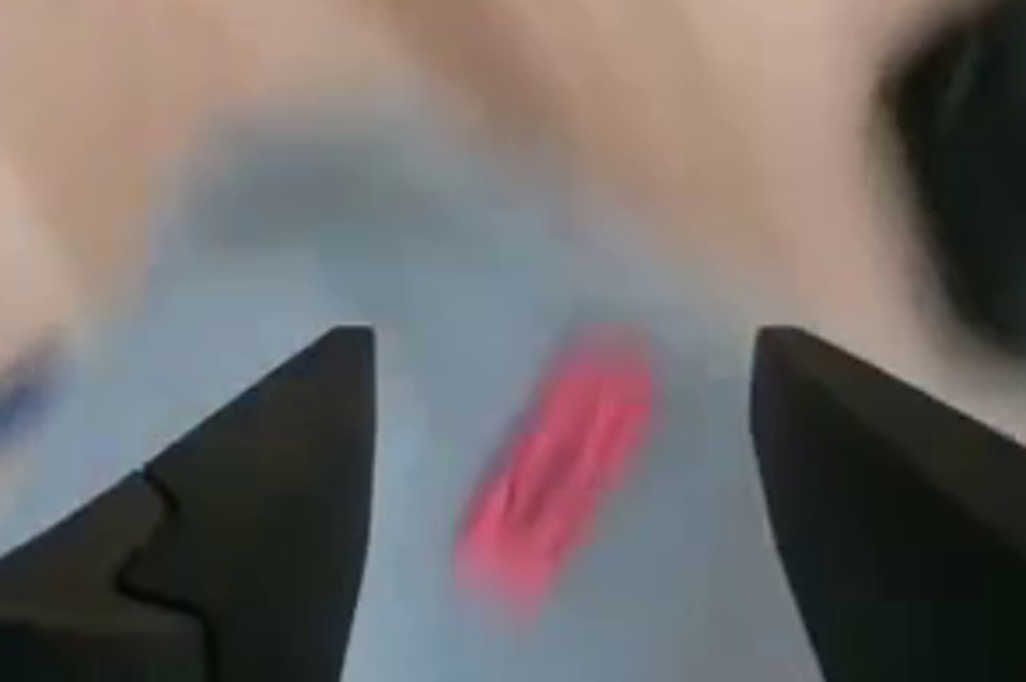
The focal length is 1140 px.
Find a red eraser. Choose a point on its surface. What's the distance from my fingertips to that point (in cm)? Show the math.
Where the fingertips would meet: at (588, 372), depth ~ 10.9 cm
Red eraser: at (555, 466), depth ~ 22.7 cm
Forward = object depth - fingertip depth = 22.7 - 10.9 = 11.8 cm
Right of the fingertips ~ 0.5 cm
Down from the fingertips ~ 3.9 cm
Straight-line distance = sqrt(forward**2 + right**2 + down**2) = sqrt(11.8**2 + 0.5**2 + 3.9**2) = 12.4 cm
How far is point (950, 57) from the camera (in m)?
0.227
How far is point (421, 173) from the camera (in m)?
0.219
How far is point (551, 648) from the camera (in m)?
0.233
